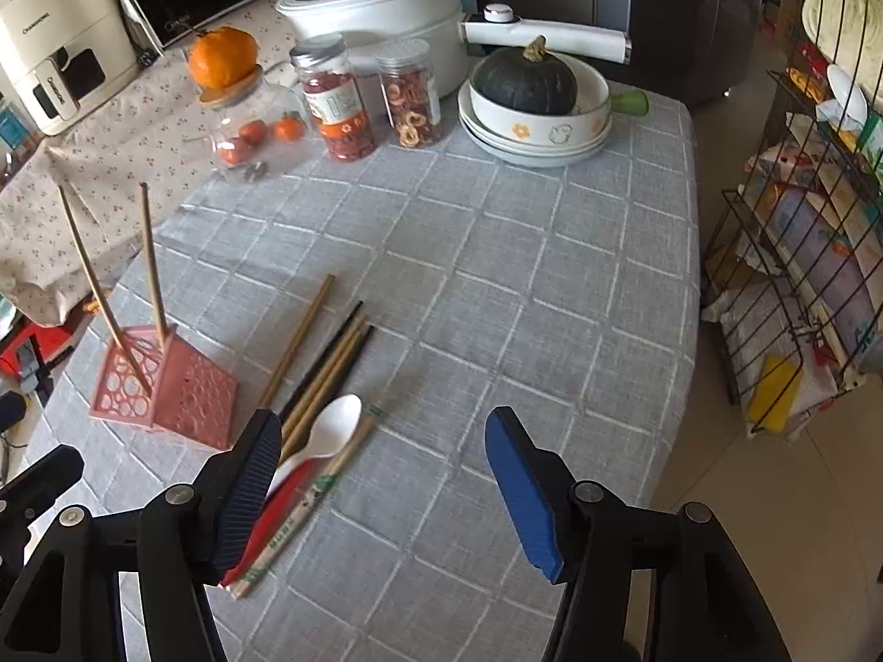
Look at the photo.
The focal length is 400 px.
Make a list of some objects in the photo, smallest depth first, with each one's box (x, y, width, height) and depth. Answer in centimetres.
pink plastic basket: [90, 325, 147, 124]; 26.9 cm
wooden chopstick: [227, 406, 154, 193]; 27.1 cm
white spoon: [266, 394, 96, 107]; 28.3 cm
wooden chopstick: [279, 323, 91, 141]; 29.2 cm
dark green pumpkin: [473, 37, 104, 79]; 30.1 cm
white bowl: [469, 54, 141, 97]; 30.1 cm
wooden chopstick: [258, 273, 78, 135]; 31.9 cm
glass jar: [290, 34, 86, 128]; 33.0 cm
orange pumpkin: [188, 27, 70, 64]; 33.2 cm
glass jar: [376, 39, 65, 109]; 35.9 cm
white bowl: [458, 80, 145, 78]; 38.7 cm
glass jar: [200, 66, 107, 116]; 47.5 cm

